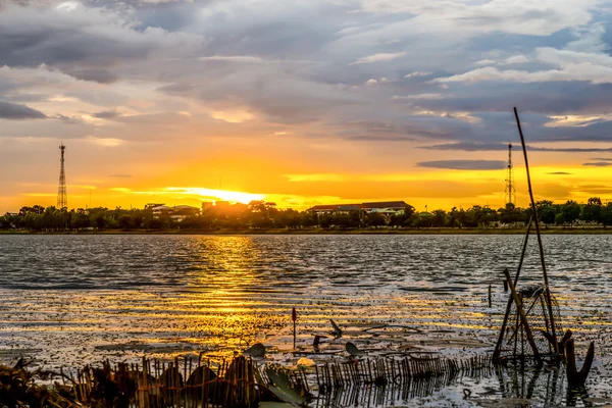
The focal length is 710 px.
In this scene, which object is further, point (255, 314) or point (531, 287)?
point (255, 314)

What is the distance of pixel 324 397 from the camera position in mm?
18484

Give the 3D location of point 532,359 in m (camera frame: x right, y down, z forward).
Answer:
(7.63, 5.23, 23.86)

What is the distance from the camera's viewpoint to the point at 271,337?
29.3 meters

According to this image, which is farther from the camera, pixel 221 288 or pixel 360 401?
pixel 221 288

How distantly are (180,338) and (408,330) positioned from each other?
9836 mm

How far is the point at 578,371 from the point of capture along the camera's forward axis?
2109 centimetres

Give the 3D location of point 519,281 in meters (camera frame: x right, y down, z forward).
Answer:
(19.84, 7.15, 65.88)

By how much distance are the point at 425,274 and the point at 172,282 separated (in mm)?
26294

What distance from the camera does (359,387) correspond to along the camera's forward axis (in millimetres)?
19234

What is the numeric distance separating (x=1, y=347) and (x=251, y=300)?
68.0 ft

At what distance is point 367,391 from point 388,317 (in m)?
17.1

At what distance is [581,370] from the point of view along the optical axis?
20609 millimetres

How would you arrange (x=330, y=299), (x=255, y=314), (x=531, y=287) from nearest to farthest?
(x=531, y=287) → (x=255, y=314) → (x=330, y=299)

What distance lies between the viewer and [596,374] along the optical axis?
22.1 metres

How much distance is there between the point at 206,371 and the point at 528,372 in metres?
12.0

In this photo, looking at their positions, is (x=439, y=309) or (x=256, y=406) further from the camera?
(x=439, y=309)

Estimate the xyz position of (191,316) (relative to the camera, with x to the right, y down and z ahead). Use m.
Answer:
(-5.92, 5.81, 36.59)

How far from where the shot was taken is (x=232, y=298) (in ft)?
155

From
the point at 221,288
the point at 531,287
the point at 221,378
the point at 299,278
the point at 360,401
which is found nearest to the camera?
the point at 221,378

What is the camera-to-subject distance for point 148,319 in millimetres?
34938

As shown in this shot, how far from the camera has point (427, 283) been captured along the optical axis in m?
61.8

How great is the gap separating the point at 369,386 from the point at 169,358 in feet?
26.6
